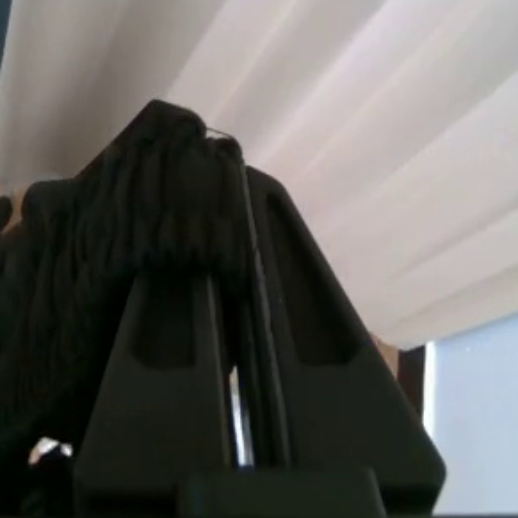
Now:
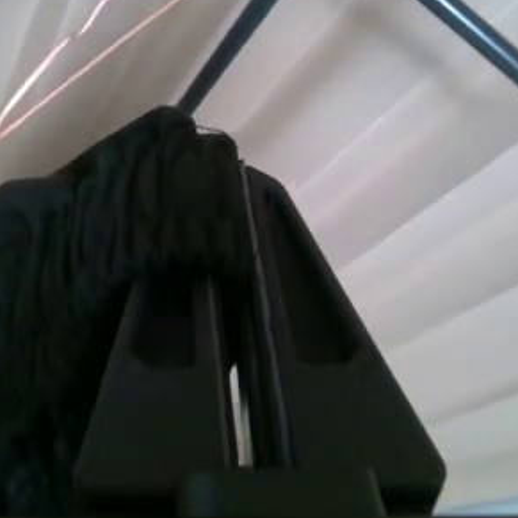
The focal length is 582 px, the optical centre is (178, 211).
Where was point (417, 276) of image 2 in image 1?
[472, 10]
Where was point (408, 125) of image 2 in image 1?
out of view
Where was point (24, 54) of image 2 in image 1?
out of view
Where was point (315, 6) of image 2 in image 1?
out of view
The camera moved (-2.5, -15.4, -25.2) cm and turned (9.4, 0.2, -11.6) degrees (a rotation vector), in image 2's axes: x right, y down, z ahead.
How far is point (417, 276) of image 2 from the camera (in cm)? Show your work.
Same point in image 1: (472, 10)
Lens distortion: small
Without the rotation = (472, 10) rotated by (-9.4, -0.2, 11.6) degrees = (484, 171)
Parallax in y = 171 - 276 = -105 px
Pixels from centre = 171 - 211 = -40 px
Depth = (focal length * move down - pixels from centre * move ahead) / parallax = (582 * (-15.4) - (-40) * (-25.2)) / (-105) = (-8962.8 - 1008) / (-105) = -9970.8 / (-105) = 95.0 cm
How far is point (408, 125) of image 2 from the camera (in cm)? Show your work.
Same point in image 1: out of view, so can't triangulate
Depth by eye ≈ 77.4 cm
